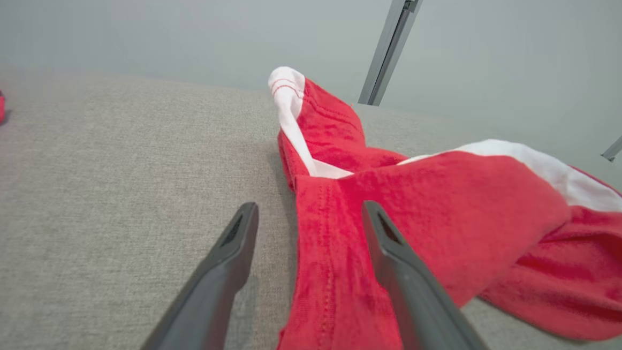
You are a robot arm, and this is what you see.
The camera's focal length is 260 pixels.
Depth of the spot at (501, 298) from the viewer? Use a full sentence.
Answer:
Looking through the camera, the spot at (501, 298) is about 0.146 m away.
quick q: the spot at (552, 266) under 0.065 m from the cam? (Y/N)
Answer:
N
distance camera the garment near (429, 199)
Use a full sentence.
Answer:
The distance between the lens and the garment near (429, 199) is 0.132 m.
